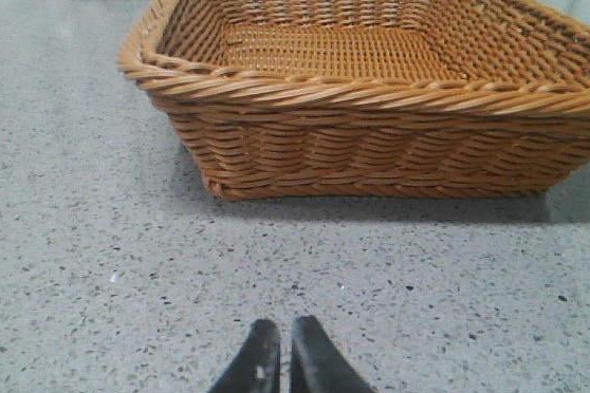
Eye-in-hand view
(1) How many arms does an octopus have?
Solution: Eight arms
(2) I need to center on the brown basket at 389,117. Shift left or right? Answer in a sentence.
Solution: In the photo, the brown basket at 389,117 is found to the right of the gripper.
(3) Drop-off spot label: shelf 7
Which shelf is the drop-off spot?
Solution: Shelf 7
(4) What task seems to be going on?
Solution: Unclear; perhaps approaching the basket
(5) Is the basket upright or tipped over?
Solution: The basket is upright.
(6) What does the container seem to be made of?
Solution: It seems to be made of woven wicker or a similar material.
